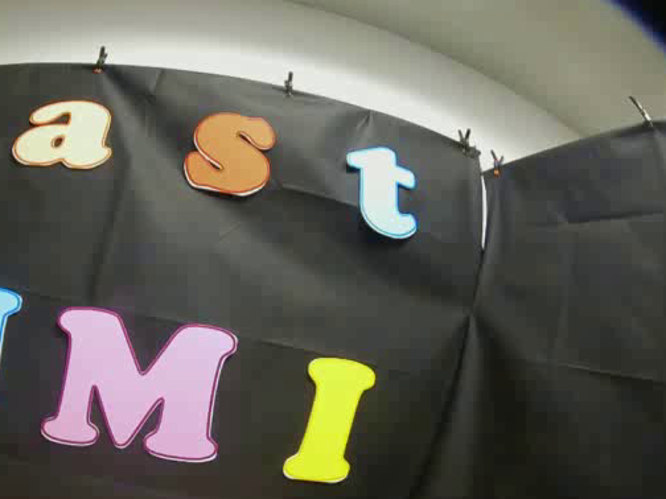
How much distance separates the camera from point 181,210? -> 85.7 cm.
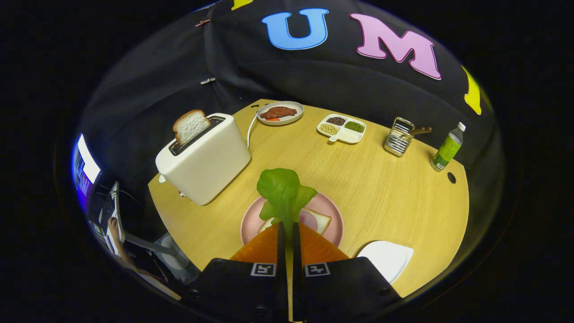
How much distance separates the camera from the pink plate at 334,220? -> 26.8 cm.
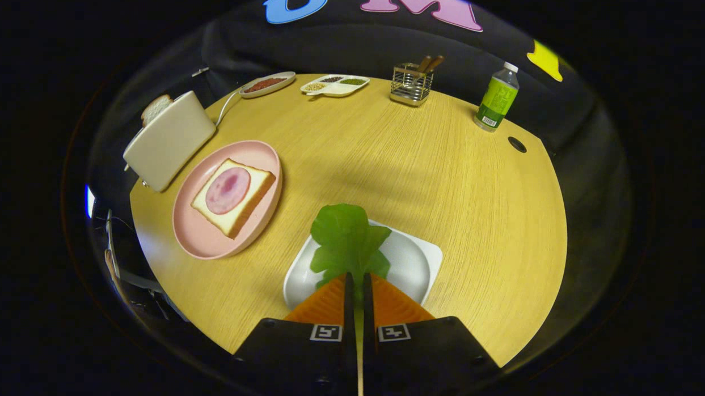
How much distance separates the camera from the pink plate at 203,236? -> 19.3 cm.
